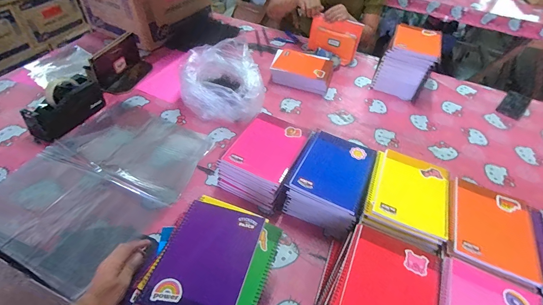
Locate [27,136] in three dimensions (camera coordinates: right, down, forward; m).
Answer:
(-0.686, -0.046, 0.826)

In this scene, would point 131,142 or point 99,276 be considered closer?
point 99,276

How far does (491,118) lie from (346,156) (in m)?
0.700

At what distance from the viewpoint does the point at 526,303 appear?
50.0cm

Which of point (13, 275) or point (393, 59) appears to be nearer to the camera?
point (393, 59)

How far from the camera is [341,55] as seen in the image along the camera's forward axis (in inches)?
48.12

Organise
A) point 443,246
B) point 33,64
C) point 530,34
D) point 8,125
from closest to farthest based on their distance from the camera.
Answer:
point 443,246
point 8,125
point 33,64
point 530,34

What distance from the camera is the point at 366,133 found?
94.3 cm

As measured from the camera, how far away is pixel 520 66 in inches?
85.89

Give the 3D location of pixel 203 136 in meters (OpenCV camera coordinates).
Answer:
(-0.206, -0.050, 0.886)

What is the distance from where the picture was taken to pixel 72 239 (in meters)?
0.636

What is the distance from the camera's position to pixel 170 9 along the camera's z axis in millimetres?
1207

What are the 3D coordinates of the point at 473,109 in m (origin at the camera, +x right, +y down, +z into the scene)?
(0.740, -0.158, 1.076)

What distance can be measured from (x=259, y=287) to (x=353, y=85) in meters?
0.871

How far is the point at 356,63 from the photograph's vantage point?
4.050ft

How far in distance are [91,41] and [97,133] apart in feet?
1.965

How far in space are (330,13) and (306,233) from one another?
89.3 centimetres

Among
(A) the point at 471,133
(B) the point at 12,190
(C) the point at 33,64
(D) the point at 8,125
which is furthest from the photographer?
(C) the point at 33,64

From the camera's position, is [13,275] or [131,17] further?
[13,275]

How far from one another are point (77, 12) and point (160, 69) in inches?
71.94

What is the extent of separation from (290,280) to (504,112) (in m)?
1.023

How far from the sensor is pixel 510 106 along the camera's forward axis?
43.41 inches

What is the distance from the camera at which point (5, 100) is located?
928 mm
